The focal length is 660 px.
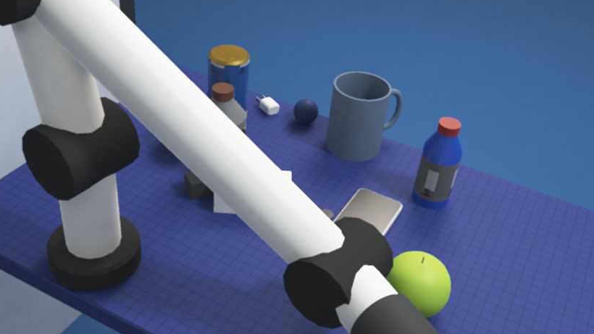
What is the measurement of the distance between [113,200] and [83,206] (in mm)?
37

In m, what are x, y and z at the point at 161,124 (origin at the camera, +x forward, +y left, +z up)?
(0.646, 0.132, 0.041)

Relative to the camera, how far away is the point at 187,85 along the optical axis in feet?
2.150

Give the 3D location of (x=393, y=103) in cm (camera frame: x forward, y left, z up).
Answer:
(241.1, -35.3, 23.3)

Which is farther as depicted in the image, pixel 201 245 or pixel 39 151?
pixel 201 245

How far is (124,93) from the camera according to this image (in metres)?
0.639

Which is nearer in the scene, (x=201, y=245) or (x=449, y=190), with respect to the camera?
(x=201, y=245)

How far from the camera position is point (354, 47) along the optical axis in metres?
2.749

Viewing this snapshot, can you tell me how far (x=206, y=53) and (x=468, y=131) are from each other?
104.5cm

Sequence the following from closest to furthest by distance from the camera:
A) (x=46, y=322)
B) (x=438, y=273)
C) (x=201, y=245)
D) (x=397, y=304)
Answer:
(x=397, y=304) < (x=438, y=273) < (x=201, y=245) < (x=46, y=322)

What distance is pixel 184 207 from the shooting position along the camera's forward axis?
928 mm

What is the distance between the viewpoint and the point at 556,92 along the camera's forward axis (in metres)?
2.590

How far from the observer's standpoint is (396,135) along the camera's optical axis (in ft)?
7.342

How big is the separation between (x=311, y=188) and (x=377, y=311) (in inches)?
14.50

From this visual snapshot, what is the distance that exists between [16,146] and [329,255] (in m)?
0.713

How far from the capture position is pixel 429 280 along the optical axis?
0.760 m

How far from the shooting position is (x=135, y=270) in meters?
0.819
